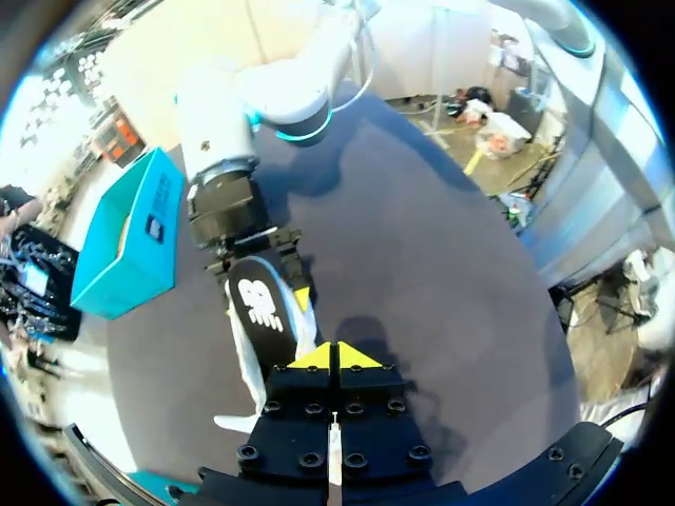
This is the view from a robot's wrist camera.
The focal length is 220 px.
**Taking depth into account, what's the distance between the spot at (x=449, y=421) and the spot at (x=233, y=323)?
(a) 12.2 inches (b) 20.8 inches**
a

**What's the 3D distance the spot at (x=345, y=276) to the spot at (x=406, y=329)?
(a) 4.6 inches (b) 9.4 inches (c) 2.3 inches**
a

**I'd like the distance from the camera to the spot at (x=257, y=95).
(a) 8.1 inches (b) 4.3 inches**
a

**From the camera's point of view, which is nearer: the spot at (x=310, y=219) or the spot at (x=449, y=421)?
(a) the spot at (x=449, y=421) (b) the spot at (x=310, y=219)**
a

**Hey, which is nearer the camera, the spot at (x=233, y=323) or the spot at (x=345, y=276)?
(a) the spot at (x=233, y=323) (b) the spot at (x=345, y=276)**
a

**Which is nearest the camera out of the spot at (x=406, y=329) and the spot at (x=492, y=191)?
(a) the spot at (x=406, y=329) (b) the spot at (x=492, y=191)**
a

